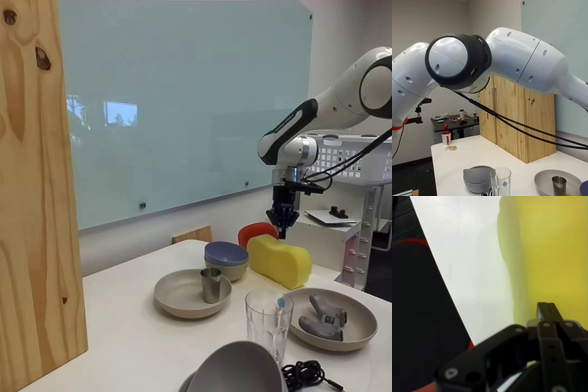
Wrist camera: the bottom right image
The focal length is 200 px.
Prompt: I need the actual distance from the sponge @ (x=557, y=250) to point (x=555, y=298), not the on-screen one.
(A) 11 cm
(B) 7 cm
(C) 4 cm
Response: (C)

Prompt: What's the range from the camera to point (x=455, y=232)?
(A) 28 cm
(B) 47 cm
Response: (A)

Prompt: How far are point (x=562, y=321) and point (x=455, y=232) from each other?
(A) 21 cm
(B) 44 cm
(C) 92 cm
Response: (A)

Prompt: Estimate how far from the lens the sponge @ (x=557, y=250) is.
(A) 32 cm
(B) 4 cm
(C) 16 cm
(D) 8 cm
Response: (C)

